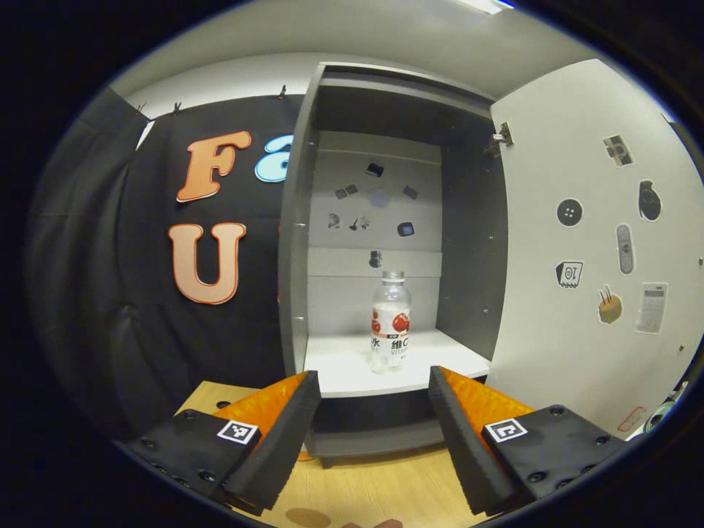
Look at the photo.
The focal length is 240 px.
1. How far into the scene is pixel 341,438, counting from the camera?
39 centimetres.
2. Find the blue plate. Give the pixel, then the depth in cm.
Not in frame.
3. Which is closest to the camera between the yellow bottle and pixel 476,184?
Yellow bottle not visible.
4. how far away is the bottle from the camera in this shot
36 centimetres.
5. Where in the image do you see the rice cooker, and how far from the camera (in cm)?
Not in view.
